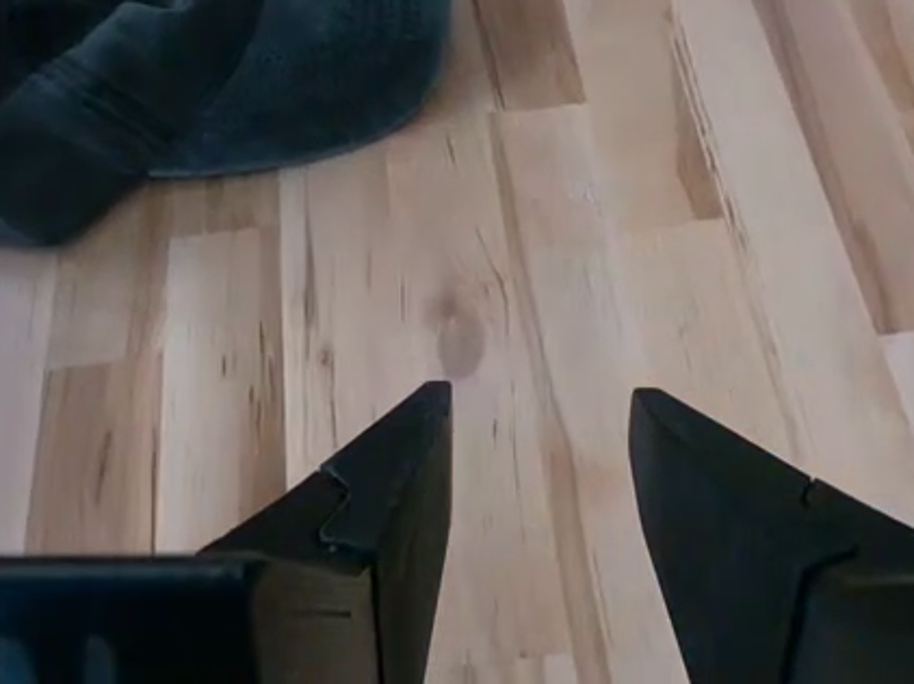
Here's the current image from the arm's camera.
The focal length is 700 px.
**If this photo were mirrored left to right, would the part of the grey cloth at pixel (59, 53) end up on the right half?
A) no
B) yes**
B) yes

**Drag the grey cloth at pixel (59, 53) horizontally toward the nearest side edge of the frame. Which of its sides is at the back, left or right?
A) right
B) left**
A) right

